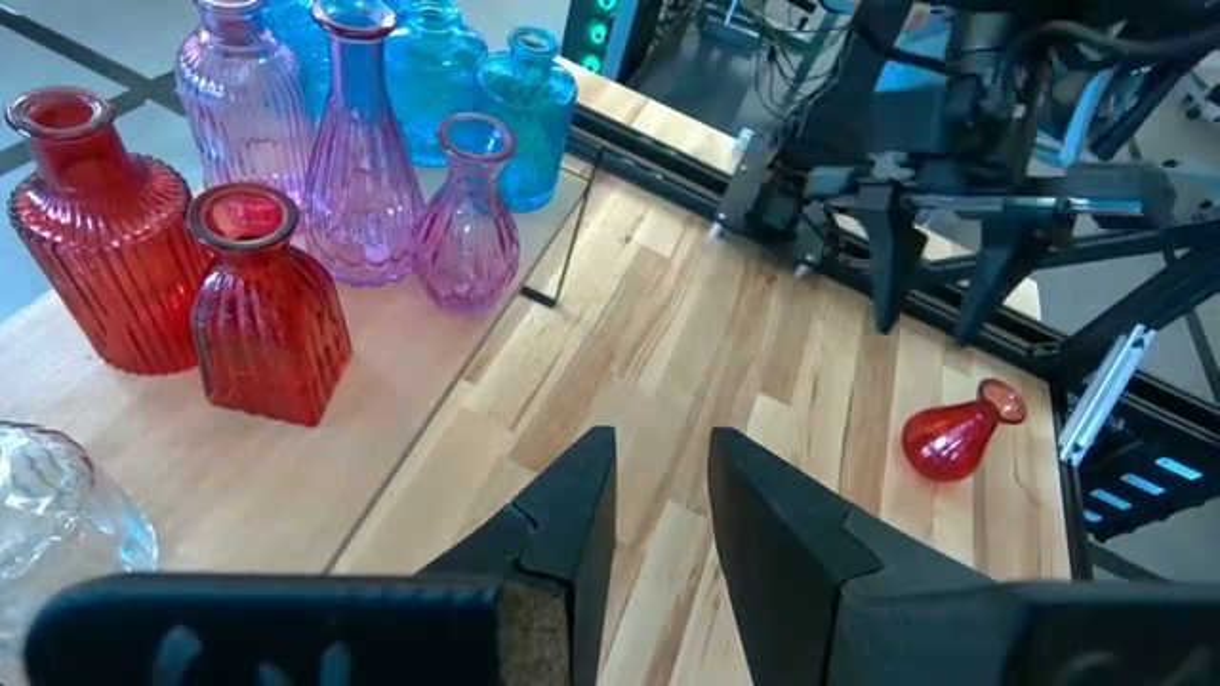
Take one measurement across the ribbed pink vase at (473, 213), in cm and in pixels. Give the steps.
Actual span ≈ 4.4 cm
Opposite edges: (427, 209), (512, 218)
Span in the image = √((512 − 427)² + (218 − 209)²) = 85 px
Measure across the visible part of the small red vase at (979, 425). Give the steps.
Actual span ≈ 10.4 cm
Opposite edges: (910, 460), (1023, 404)
Span in the image = √((1023 − 910)² + (460 − 404)²) = 126 px
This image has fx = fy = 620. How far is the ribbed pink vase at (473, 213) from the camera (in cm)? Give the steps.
Distance from the camera = focal length × actual span ÷ span in the image = 620 × 4.4 ÷ 85 = 32.1 cm
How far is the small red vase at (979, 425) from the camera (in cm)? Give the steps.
Distance from the camera = focal length × actual span ÷ span in the image = 620 × 10.4 ÷ 126 = 51.2 cm
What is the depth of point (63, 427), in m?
0.270
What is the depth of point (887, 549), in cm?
6.5
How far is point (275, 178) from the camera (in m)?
0.328
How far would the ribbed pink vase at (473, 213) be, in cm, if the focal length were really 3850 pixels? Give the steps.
Distance from the camera = focal length × actual span ÷ span in the image = 3850 × 4.4 ÷ 85 = 199.3 cm
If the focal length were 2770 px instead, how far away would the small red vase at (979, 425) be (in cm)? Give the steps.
Distance from the camera = focal length × actual span ÷ span in the image = 2770 × 10.4 ÷ 126 = 228.6 cm
